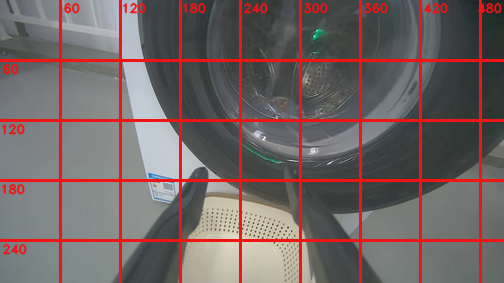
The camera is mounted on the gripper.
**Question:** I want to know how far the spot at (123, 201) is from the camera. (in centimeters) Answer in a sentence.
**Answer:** The spot at (123, 201) lies at roughly 52.5 cm from the camera.

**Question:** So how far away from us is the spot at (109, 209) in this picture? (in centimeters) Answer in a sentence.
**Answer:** The spot at (109, 209) is at a depth of 49.7 cm.

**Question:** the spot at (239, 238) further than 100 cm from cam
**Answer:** No.

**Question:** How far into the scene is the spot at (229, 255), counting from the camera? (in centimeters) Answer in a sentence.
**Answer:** The spot at (229, 255) is at a depth of 47.3 cm.

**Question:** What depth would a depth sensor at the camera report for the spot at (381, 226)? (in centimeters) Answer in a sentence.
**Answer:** The spot at (381, 226) lies at roughly 61.2 cm from the camera.

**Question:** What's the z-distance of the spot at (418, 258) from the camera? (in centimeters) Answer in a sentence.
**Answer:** The spot at (418, 258) has a depth from the camera of 53.8 cm.

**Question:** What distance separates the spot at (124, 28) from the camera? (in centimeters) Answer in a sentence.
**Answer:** Relative to the camera, the spot at (124, 28) sits at a depth of 28.4 cm.

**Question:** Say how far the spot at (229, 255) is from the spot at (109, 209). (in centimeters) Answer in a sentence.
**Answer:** Measured point to point, the spot at (229, 255) and the spot at (109, 209) are 33.8 cm apart.

